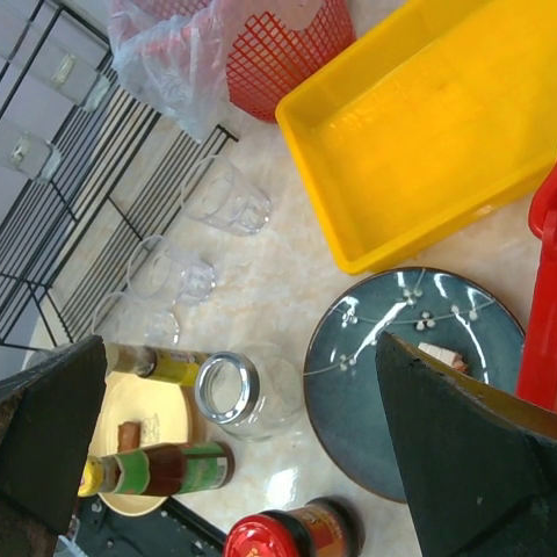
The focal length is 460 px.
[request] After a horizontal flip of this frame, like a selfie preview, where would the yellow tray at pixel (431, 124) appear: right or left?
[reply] left
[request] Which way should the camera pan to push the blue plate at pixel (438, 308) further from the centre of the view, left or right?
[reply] left
